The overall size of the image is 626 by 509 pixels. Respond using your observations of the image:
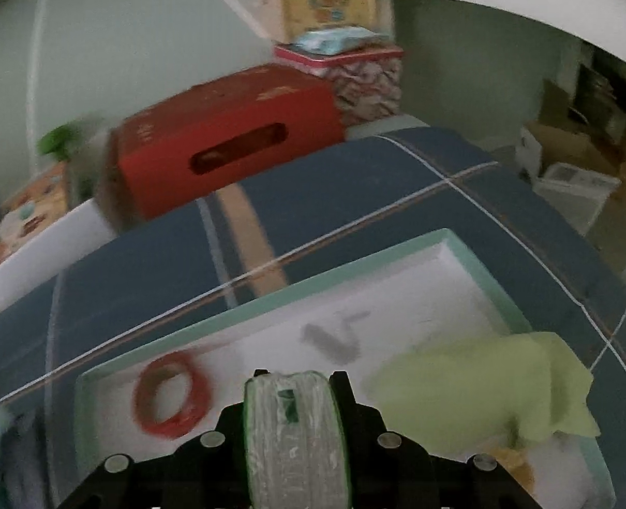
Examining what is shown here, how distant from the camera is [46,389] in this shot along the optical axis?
19.5 cm

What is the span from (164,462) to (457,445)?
0.158m

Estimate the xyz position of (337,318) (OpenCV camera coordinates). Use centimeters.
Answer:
(1.7, 4.3, 21.3)

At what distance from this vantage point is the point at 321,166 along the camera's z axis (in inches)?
13.78

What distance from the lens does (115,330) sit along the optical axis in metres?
0.232

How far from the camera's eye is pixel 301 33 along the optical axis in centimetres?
49.9

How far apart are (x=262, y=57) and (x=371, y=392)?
0.675 metres

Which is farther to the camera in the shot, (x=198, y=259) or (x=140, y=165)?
(x=140, y=165)

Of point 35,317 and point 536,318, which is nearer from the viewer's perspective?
point 536,318

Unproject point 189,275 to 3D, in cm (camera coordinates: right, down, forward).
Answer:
(-10.8, 1.6, 26.2)

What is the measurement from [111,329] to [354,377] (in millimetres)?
208

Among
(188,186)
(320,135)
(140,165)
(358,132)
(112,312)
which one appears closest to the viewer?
(112,312)

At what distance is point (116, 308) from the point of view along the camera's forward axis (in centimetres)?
24.8

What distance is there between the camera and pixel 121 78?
47.7 cm

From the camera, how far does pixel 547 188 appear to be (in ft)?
1.476

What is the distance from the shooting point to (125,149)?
0.389 m

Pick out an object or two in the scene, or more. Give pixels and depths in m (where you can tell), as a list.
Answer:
- light green cloth (488,381): 0.152 m
- red tape ring (169,400)

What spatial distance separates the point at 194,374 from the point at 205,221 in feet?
0.574
